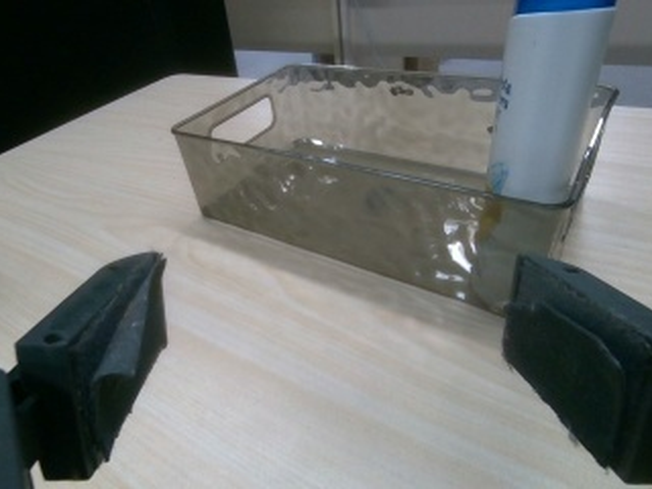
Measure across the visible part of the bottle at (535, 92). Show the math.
Real size ≈ 3.3 cm
Opposite edges: (505, 85), (590, 105)
Size in pixels = √((590 − 505)² + (105 − 85)²) = 87 px
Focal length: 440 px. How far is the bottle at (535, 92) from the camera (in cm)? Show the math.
Depth = focal length × real size ÷ size in pixels = 440 × 3.3 ÷ 87 = 16.7 cm
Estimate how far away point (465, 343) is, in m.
0.23
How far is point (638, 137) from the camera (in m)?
0.37
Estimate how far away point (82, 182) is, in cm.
45.5
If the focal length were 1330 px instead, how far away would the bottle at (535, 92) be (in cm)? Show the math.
Depth = focal length × real size ÷ size in pixels = 1330 × 3.3 ÷ 87 = 50.4 cm
